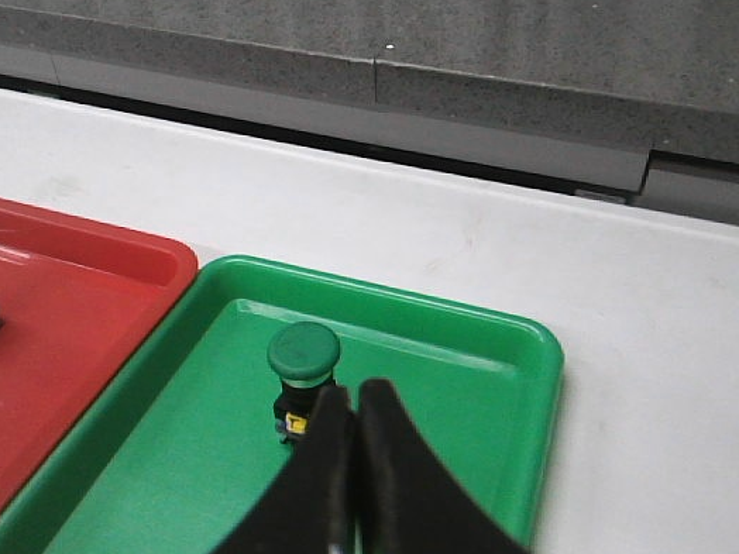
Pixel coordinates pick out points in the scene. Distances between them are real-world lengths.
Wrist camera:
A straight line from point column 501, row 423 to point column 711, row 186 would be 27.8 cm long.
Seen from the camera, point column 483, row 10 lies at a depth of 63.2 cm.
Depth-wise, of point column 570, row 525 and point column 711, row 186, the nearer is point column 570, row 525.
